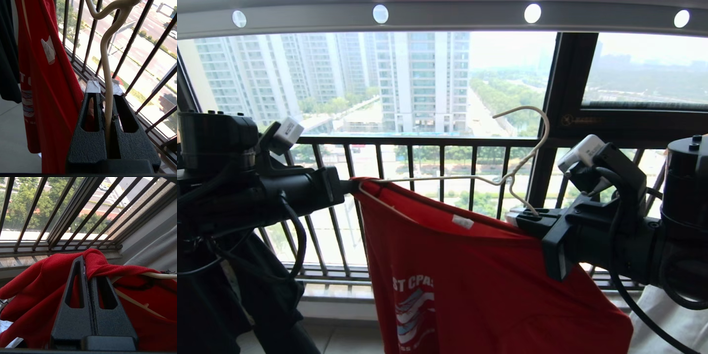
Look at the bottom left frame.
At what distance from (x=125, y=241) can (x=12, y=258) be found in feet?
3.789

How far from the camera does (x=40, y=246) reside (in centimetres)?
123.1

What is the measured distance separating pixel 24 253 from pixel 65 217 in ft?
1.319

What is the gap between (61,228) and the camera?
3.693 feet

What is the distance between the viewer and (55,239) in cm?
120.2

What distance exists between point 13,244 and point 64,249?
41.5 centimetres

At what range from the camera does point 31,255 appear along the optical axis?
1.190 meters

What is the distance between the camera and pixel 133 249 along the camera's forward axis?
1.700 m

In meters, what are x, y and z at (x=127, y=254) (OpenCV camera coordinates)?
(0.406, -0.114, 1.756)

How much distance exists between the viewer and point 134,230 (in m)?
1.648

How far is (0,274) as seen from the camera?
1.110 m

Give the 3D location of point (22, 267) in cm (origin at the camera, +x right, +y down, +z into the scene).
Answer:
(-48.6, 1.2, 112.5)

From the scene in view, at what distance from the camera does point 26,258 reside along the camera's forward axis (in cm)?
116.5

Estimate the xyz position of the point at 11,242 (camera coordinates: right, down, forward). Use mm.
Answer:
(-540, -165, 1071)

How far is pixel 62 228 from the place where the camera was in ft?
3.683
